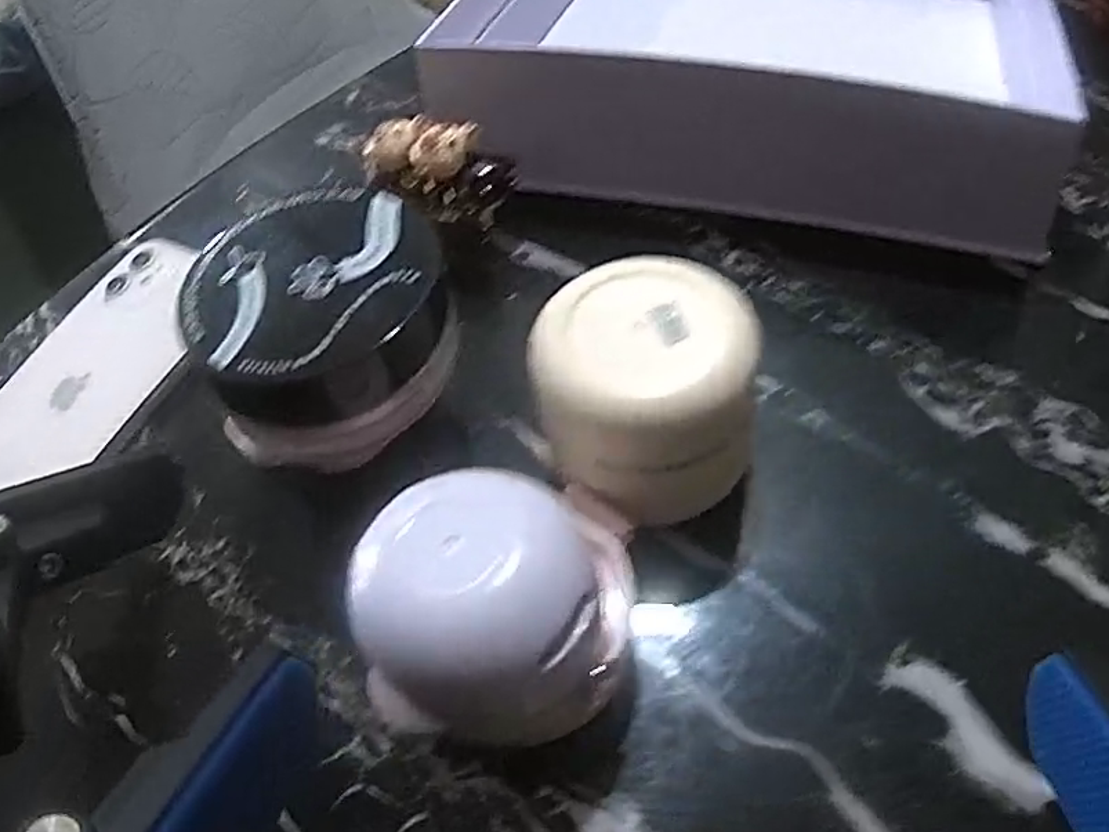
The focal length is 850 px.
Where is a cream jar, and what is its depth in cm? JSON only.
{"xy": [648, 389], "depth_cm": 18.3}
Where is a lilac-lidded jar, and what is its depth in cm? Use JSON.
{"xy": [493, 624], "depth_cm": 14.3}
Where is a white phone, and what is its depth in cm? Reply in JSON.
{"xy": [58, 402], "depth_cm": 23.7}
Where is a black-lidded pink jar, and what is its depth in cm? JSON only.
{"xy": [321, 319], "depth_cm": 17.7}
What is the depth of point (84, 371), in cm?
24.5
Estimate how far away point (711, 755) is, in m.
0.179
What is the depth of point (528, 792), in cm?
17.4
